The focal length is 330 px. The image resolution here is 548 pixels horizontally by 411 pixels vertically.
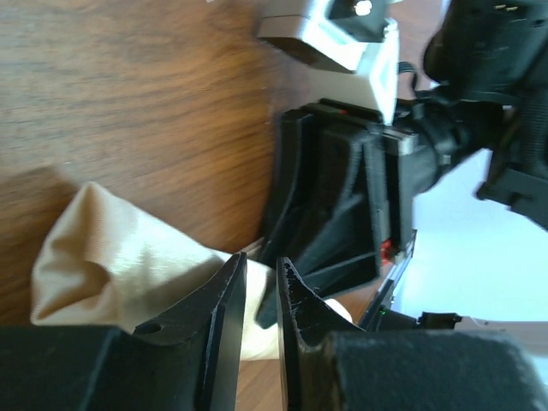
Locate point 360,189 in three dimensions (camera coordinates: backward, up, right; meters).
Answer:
(-0.169, 0.009, 0.041)

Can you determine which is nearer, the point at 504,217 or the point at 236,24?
the point at 236,24

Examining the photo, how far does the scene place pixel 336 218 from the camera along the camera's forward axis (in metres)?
0.17

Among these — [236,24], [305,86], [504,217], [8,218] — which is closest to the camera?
[8,218]

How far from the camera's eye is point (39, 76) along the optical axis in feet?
0.32

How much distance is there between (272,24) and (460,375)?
163 millimetres

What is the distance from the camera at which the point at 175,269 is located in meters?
0.13

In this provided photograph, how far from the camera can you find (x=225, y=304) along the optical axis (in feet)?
0.30

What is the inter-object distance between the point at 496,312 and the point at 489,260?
0.12m

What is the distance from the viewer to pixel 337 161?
16.2 cm

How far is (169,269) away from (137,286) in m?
0.01

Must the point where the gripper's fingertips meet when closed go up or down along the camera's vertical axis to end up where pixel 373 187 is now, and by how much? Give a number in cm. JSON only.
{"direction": "up", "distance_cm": 3.5}

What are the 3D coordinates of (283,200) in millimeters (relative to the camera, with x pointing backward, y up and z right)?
(-199, 4, 3)

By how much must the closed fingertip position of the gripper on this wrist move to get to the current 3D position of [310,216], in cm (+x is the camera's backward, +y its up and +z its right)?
(-3.4, 2.0, 2.5)

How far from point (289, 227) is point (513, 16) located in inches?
5.97

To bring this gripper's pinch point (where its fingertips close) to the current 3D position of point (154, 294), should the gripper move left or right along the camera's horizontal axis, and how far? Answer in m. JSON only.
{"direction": "left", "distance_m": 0.040}

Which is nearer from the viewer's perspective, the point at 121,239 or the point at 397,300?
the point at 121,239

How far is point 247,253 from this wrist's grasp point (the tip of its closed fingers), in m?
0.06

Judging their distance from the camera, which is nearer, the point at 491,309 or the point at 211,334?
the point at 211,334

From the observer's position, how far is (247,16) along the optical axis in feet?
0.55

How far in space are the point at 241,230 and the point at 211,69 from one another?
0.09m

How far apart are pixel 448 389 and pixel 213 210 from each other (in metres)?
0.15

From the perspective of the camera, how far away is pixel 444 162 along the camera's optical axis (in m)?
0.20

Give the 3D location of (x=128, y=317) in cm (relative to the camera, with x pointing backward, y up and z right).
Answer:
(-12.1, -4.0, -5.5)

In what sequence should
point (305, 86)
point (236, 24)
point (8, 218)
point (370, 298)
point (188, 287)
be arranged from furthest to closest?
point (370, 298), point (305, 86), point (236, 24), point (188, 287), point (8, 218)

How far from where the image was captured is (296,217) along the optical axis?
0.663ft

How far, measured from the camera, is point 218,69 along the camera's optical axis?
159 millimetres
